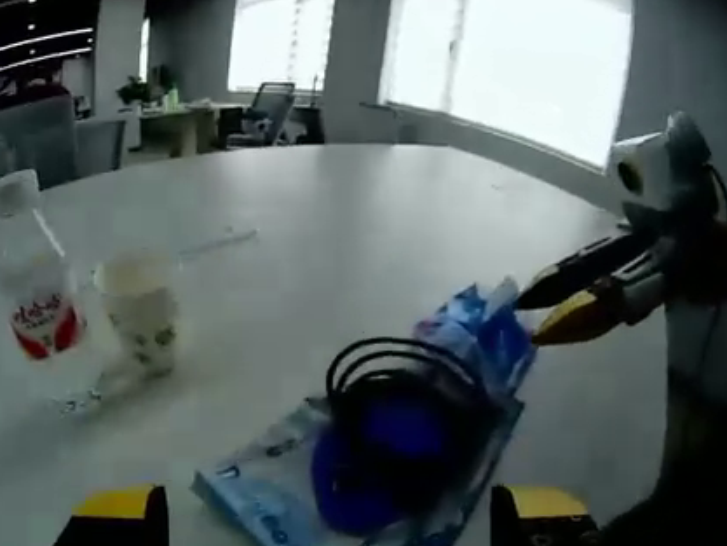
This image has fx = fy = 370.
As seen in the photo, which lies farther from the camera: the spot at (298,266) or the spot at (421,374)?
Between the spot at (298,266) and the spot at (421,374), the one lying at greater depth is the spot at (298,266).

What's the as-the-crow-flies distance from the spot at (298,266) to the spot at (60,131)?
The segment joining the spot at (298,266) and the spot at (60,131) has a length of 985 millimetres.

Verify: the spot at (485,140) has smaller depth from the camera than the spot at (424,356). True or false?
false

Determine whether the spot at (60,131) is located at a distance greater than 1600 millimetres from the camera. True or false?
false

